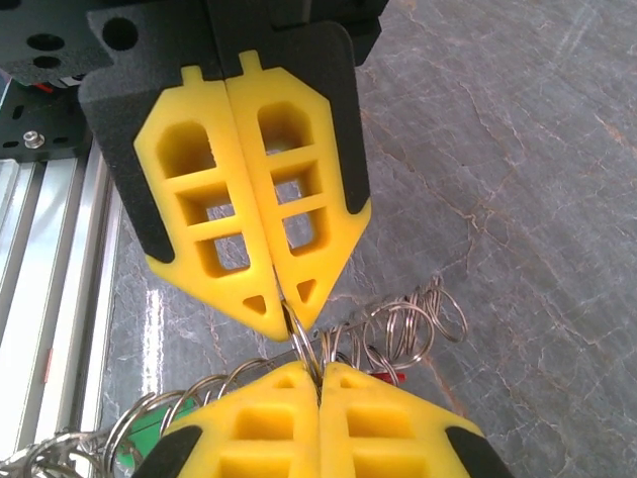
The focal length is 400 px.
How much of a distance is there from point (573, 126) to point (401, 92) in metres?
0.147

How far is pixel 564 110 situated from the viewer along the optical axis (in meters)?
0.337

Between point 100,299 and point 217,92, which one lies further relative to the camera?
point 100,299

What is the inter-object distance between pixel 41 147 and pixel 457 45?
0.373 m

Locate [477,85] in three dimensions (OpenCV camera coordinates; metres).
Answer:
(0.144, -0.139, 0.351)

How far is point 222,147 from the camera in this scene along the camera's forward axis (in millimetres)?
80

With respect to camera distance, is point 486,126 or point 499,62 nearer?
point 486,126

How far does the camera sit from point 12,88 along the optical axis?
0.323 metres

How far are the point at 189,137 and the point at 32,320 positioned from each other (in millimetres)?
222

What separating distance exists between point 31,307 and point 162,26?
0.236 metres

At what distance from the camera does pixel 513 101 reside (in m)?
0.342

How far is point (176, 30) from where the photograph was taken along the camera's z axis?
0.074 m

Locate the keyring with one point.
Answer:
(399,329)

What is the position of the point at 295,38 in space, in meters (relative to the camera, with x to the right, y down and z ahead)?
(-0.005, -0.040, 0.078)

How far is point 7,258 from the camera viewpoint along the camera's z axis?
0.845 ft

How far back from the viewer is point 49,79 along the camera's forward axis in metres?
0.099

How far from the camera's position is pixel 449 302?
0.246m

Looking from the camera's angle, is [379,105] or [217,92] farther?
[379,105]
